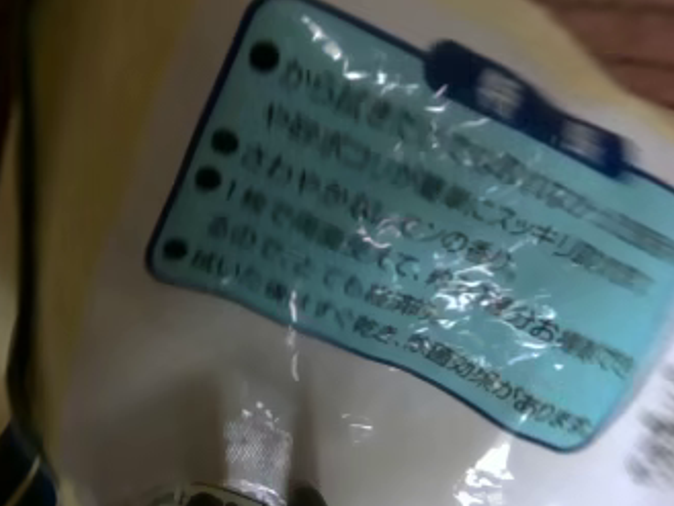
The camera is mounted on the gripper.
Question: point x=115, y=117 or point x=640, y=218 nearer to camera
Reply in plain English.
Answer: Point x=115, y=117, by the look of it.

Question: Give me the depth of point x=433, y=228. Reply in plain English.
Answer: Looks like 0.101 meters.

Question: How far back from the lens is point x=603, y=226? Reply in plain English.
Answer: Approximately 0.109 meters.

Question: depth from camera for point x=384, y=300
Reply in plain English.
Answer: It's about 0.103 meters away.

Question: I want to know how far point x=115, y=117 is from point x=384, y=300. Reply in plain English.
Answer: Around 0.047 meters.

